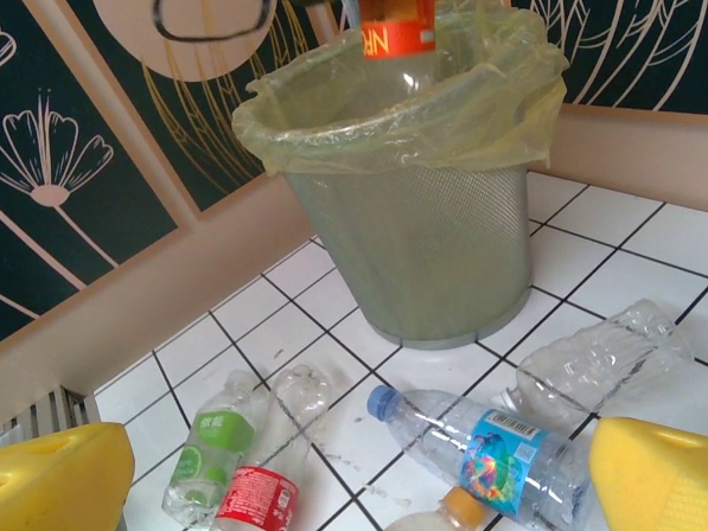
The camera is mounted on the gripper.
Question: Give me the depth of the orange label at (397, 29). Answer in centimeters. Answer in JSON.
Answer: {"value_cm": 34.2}

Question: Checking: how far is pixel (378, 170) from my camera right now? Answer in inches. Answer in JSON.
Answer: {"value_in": 14.0}

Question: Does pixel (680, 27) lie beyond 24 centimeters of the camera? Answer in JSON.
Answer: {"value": true}

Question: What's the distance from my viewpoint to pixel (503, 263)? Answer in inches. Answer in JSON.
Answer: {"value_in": 18.3}

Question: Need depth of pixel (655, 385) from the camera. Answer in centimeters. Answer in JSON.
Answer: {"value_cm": 40.5}

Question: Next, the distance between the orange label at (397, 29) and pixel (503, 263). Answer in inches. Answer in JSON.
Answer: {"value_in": 9.4}

